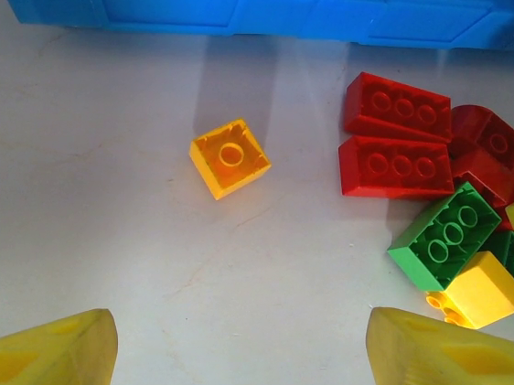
direction to move the yellow brick @ (228,156) to reach the green lego @ (445,235), left or right: right
The side of the image the yellow brick @ (228,156) must move toward to reach the smaller green brick @ (508,248) is the right.
Considering only the image's vertical axis, the way the green lego @ (445,235) lies from the yellow brick @ (228,156) is down.
